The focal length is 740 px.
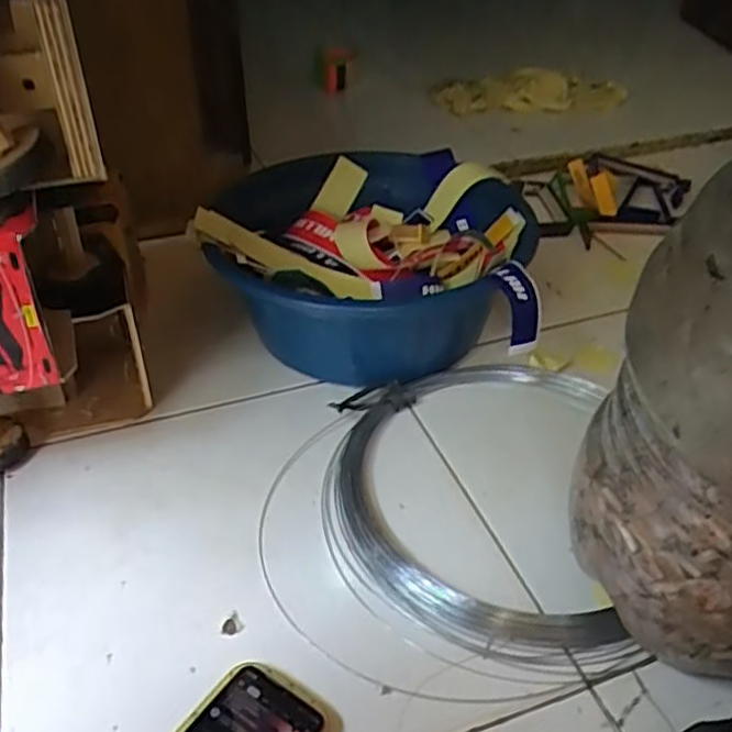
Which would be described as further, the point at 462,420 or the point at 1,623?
the point at 462,420

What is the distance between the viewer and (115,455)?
0.719 meters

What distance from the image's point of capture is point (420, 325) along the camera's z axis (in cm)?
73.0

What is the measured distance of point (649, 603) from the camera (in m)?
0.498

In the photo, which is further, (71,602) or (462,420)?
(462,420)

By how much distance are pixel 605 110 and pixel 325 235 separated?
819 millimetres

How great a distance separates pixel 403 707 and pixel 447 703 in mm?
32

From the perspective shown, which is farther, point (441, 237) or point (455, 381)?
point (441, 237)

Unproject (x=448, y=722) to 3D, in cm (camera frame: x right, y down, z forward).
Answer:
(5.8, 25.0, 51.8)

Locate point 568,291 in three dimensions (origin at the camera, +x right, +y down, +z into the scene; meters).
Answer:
(0.272, -0.099, 0.993)

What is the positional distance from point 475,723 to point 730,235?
362 mm

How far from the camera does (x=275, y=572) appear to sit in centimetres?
61.0

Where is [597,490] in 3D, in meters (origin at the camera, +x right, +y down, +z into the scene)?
(0.166, 0.090, 0.532)

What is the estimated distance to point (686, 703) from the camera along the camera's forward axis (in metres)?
0.526

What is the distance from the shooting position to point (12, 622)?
0.567 m

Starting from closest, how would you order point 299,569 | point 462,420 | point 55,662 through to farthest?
1. point 55,662
2. point 299,569
3. point 462,420

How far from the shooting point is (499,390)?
775mm

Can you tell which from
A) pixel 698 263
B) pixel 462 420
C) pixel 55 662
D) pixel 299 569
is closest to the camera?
pixel 698 263

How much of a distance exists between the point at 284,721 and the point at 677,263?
391mm

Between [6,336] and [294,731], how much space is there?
34.7cm

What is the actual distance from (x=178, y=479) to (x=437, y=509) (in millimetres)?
243

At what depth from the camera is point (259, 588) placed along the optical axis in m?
0.596

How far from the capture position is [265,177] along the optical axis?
2.807 feet
